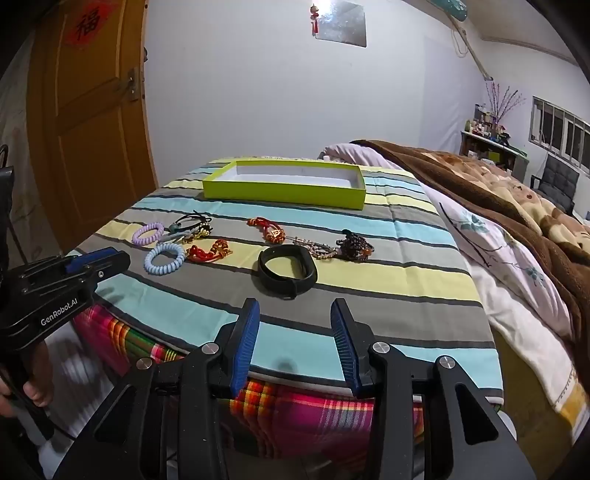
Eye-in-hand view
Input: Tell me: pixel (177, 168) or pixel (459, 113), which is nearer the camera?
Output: Pixel (177, 168).
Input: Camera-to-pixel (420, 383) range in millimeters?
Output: Around 62 millimeters.
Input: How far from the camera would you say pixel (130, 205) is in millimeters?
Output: Around 1025 millimeters.
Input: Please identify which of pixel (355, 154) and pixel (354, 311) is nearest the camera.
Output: Pixel (354, 311).
